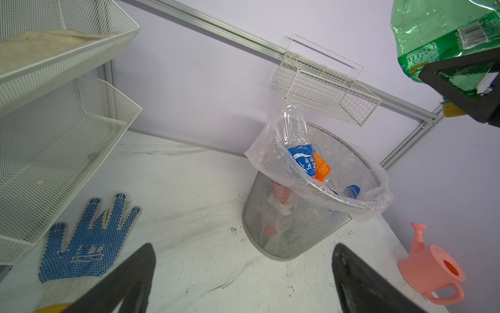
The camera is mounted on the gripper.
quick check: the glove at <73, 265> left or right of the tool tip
left
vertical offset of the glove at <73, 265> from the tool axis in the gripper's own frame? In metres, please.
0.238 down
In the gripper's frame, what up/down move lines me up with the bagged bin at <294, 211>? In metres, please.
0.167 down
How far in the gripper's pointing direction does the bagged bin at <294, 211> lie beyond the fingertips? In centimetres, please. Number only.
20.5
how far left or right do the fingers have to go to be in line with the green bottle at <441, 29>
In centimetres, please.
22.0 right
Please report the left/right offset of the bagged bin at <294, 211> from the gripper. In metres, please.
0.102 right
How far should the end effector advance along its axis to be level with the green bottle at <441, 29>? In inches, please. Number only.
6.5
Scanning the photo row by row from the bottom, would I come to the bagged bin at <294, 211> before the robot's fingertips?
no
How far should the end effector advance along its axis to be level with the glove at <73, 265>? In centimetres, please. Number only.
15.1
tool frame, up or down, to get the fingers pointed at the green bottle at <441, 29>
up
